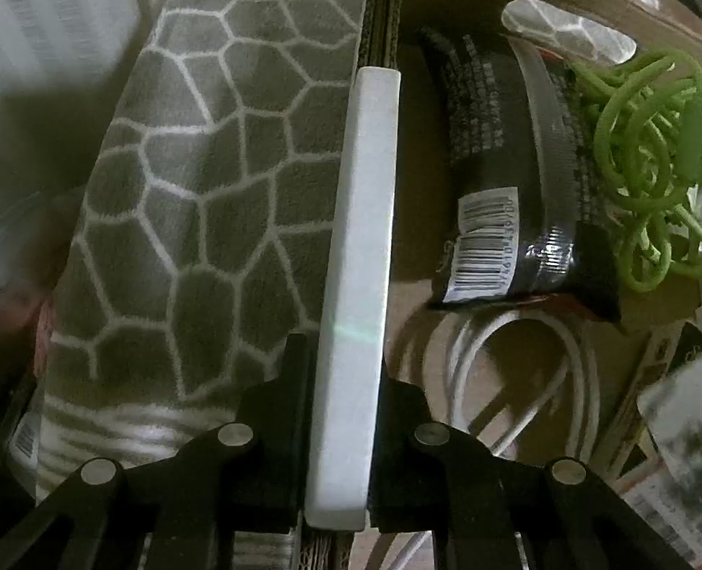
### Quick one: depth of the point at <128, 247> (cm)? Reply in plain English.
I'd estimate 13.1 centimeters.

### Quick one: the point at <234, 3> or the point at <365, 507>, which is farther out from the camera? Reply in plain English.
The point at <234, 3> is deeper.

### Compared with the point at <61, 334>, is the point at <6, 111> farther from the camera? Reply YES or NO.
YES

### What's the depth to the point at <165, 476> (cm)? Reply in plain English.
It's roughly 6.7 centimeters from the lens.

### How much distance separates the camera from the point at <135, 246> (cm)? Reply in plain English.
13.2 centimeters or so.

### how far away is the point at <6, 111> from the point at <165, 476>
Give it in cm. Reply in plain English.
roughly 30.3 centimeters

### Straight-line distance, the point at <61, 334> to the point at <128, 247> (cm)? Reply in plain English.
About 3.7 centimeters, straight-line.

